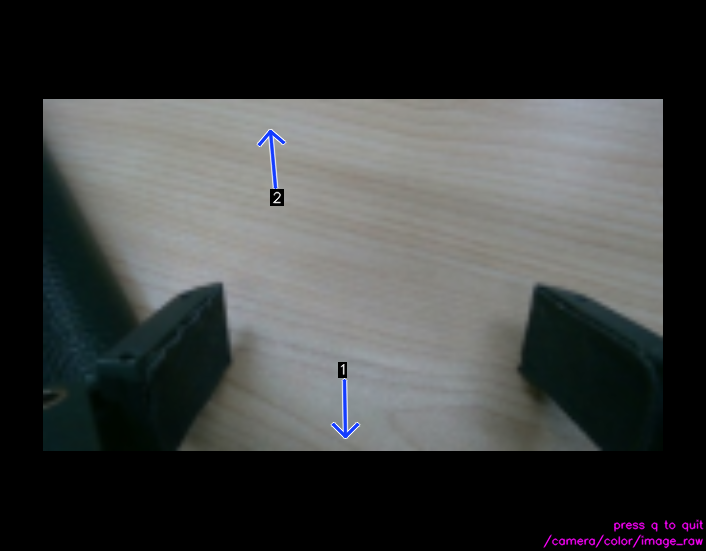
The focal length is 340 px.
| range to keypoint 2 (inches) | 5.6 |
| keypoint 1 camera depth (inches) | 3.5 |
